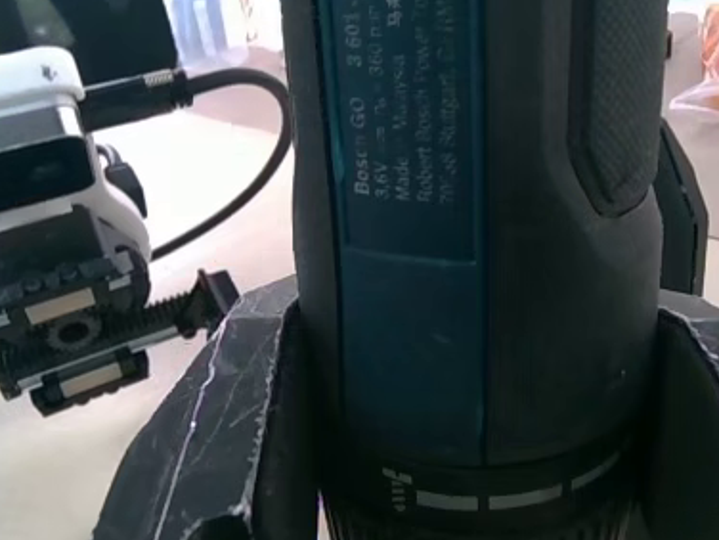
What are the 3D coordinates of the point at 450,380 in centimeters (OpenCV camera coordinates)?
(0.8, 1.0, 6.9)

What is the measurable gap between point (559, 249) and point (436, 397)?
0.018 m

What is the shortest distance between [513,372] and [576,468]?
0.55 inches

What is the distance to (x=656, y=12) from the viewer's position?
0.061 m

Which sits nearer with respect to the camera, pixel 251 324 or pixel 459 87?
pixel 459 87

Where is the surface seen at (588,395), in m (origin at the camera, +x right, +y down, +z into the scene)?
(0.021, 0.012, 0.070)

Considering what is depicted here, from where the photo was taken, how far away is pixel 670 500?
77 millimetres

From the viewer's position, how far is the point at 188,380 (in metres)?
0.073

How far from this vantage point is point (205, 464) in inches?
2.47

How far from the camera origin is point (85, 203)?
9.01 inches

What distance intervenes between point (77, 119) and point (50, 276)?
5.4cm

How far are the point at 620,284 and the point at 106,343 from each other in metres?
0.220

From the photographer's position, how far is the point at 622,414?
74mm

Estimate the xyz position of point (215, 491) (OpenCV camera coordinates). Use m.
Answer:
(-0.011, 0.017, 0.061)

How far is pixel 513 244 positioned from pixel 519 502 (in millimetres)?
27

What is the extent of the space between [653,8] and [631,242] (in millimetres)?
20

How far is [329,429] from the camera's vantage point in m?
0.081

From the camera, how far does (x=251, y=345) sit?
7.6cm

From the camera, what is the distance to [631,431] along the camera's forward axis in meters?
0.077
